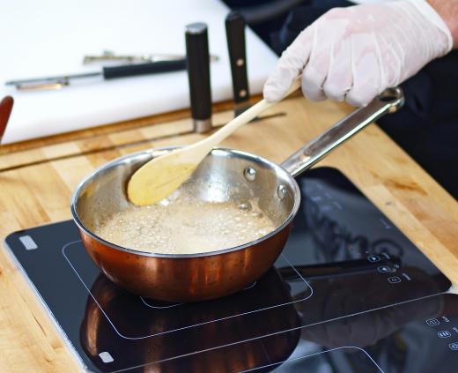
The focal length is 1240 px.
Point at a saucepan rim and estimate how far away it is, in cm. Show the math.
Location: (185, 256)
Edges: (70, 208), (299, 201)
Size in pixels = √((299 - 70)² + (208 - 201)²) = 229 px
Real size ≈ 19.0 cm
Distance from the camera = focal length · real size / size in pixels = 1240 · 19.0 / 229 = 102.9 cm
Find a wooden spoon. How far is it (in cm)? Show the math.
Location: (185, 160)
Edges: (129, 198), (299, 80)
Size in pixels = √((299 - 129)² + (198 - 80)²) = 207 px
Real size ≈ 18.5 cm
Distance from the camera = focal length · real size / size in pixels = 1240 · 18.5 / 207 = 110.8 cm
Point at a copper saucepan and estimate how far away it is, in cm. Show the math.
Location: (219, 189)
Edges: (95, 263), (402, 104)
Size in pixels = √((402 - 95)² + (263 - 104)²) = 346 px
Real size ≈ 30.1 cm
Distance from the camera = focal length · real size / size in pixels = 1240 · 30.1 / 346 = 107.9 cm
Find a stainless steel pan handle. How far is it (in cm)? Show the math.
Location: (343, 130)
Edges: (286, 169), (402, 91)
Size in pixels = √((402 - 286)² + (169 - 91)²) = 140 px
Real size ≈ 12.8 cm
Distance from the camera = focal length · real size / size in pixels = 1240 · 12.8 / 140 = 113.4 cm
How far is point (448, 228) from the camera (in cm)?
114.7
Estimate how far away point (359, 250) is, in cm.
111.9
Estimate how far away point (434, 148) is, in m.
1.368
